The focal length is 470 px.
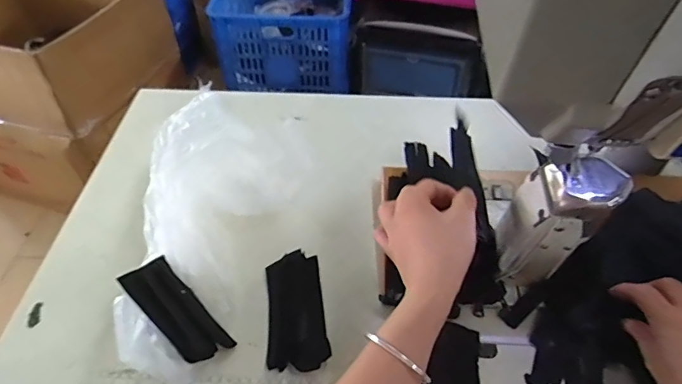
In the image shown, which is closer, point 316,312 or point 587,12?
point 587,12

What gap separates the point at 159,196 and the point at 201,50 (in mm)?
1753

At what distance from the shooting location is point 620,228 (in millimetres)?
516

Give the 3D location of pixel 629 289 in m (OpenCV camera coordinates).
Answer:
(0.279, 0.095, 0.455)

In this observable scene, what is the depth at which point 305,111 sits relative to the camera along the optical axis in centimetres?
74.0

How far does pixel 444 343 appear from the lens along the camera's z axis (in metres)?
0.481

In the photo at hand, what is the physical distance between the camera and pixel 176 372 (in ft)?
1.475

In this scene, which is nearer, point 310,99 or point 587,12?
point 587,12

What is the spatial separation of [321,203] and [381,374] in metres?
0.265

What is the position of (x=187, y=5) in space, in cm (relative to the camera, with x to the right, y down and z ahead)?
(-67.4, -81.9, 206.4)

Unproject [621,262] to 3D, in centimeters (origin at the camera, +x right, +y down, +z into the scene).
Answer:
(29.7, 7.5, 49.8)

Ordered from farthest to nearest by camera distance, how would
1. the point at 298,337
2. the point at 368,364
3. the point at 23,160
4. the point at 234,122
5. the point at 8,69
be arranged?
the point at 23,160 > the point at 8,69 > the point at 234,122 > the point at 298,337 > the point at 368,364

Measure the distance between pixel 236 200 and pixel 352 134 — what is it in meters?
0.235

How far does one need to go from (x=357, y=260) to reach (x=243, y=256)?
0.436 ft

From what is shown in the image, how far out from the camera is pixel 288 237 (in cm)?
55.4

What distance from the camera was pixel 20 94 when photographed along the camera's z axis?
1.202m

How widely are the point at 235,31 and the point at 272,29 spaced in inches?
4.43

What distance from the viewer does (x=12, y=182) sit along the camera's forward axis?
1513 mm

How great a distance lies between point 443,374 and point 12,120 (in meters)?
1.346

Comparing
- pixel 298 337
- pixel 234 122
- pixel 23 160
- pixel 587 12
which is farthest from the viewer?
pixel 23 160

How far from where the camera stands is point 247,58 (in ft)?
4.767

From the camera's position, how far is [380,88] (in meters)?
1.618

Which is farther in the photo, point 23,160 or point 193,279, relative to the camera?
point 23,160
